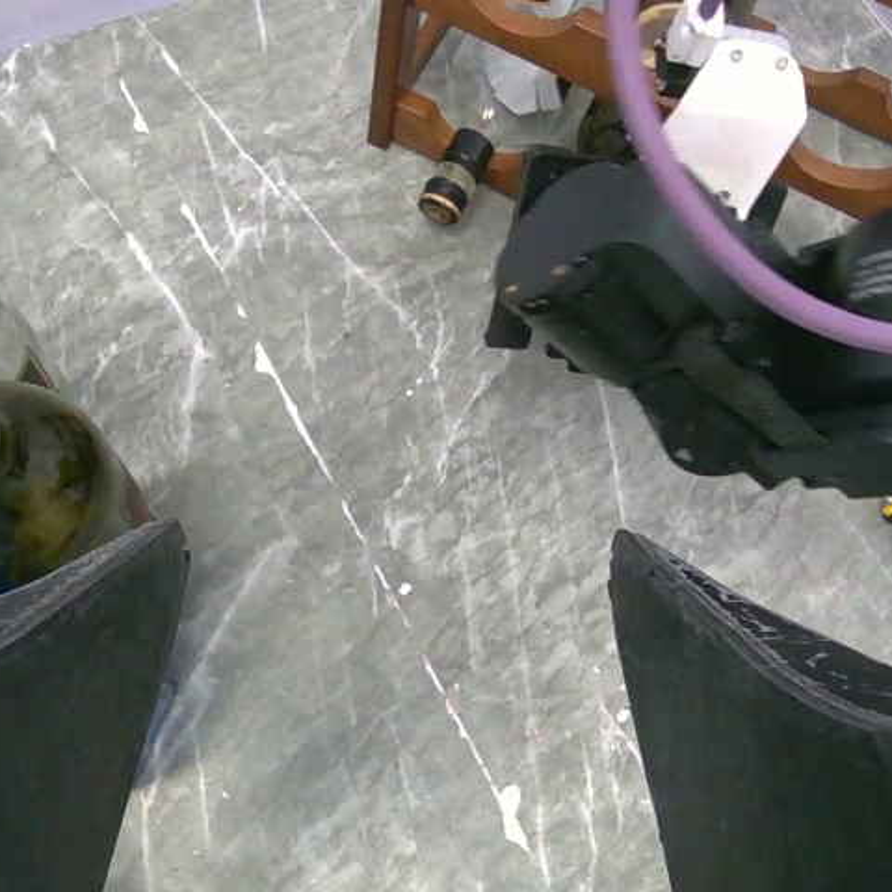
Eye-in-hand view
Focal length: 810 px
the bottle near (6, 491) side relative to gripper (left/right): Left.
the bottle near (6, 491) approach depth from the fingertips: 6 centimetres.
